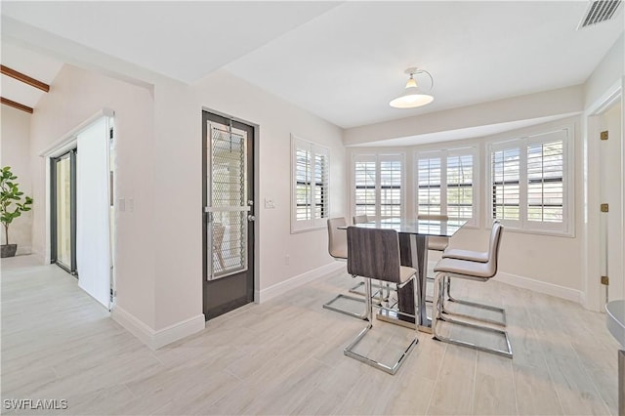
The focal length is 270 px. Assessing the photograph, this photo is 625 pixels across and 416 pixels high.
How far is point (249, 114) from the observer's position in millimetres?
3012

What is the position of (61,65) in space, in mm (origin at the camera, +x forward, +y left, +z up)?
(4133, 3900, 2203)

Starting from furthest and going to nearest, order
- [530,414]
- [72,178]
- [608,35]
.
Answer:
[72,178]
[608,35]
[530,414]

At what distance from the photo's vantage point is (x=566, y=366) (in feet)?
6.27

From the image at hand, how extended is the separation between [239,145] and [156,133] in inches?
36.6

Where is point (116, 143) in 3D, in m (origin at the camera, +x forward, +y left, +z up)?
(2.65, 1.94, 0.64)

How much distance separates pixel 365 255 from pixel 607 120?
309 cm

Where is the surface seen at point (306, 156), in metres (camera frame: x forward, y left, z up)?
(3.93, 0.09, 0.76)

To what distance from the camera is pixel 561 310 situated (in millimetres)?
2912

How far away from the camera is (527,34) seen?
2.14 m

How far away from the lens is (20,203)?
233 inches

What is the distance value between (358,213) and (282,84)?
9.22 feet

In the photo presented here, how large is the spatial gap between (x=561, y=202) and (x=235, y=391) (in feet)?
13.6

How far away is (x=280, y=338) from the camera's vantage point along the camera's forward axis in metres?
2.33

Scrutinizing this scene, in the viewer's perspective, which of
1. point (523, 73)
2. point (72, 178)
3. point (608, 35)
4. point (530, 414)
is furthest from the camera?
point (72, 178)

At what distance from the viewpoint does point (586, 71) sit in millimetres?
2758

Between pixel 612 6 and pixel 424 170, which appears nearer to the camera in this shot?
pixel 612 6

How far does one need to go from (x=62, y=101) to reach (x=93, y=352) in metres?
3.97

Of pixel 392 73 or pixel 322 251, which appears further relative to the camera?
pixel 322 251

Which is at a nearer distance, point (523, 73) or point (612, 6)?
point (612, 6)

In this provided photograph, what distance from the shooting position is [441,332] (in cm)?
242

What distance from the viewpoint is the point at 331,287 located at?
3658 millimetres

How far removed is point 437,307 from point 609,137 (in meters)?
2.63
